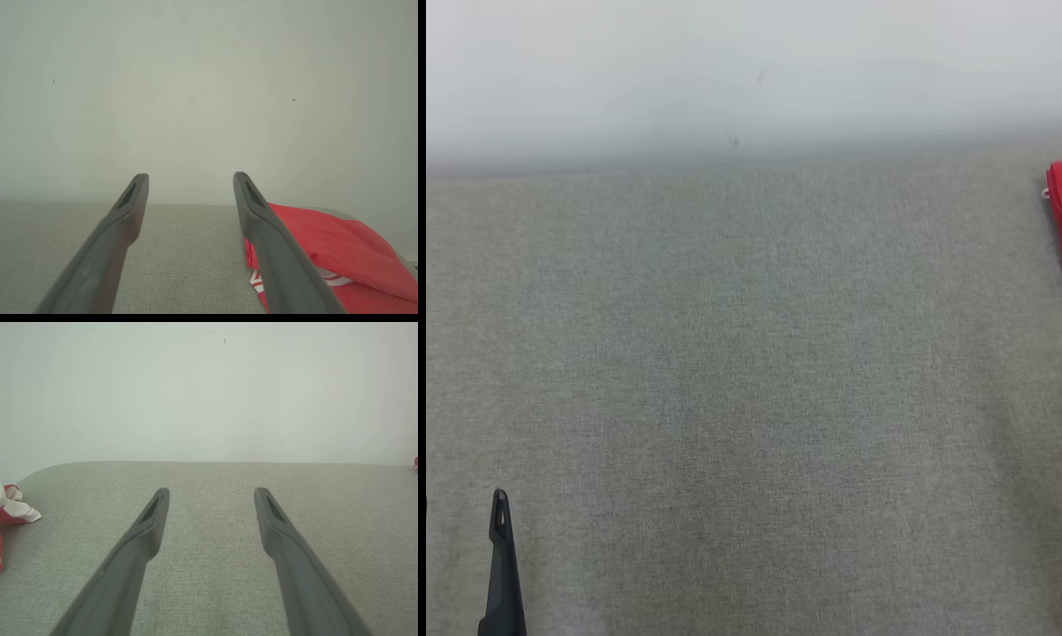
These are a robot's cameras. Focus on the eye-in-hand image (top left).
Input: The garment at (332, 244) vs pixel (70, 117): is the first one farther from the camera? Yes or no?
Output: No.
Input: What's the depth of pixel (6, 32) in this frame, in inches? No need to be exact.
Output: Roughly 19 in.
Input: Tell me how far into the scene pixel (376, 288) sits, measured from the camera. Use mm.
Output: Roughly 229 mm.
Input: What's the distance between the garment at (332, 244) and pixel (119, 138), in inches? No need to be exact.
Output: Roughly 20 in.
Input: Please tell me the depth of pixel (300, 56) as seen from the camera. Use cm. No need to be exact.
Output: Roughly 49 cm.
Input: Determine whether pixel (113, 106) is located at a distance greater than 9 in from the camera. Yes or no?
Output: Yes.
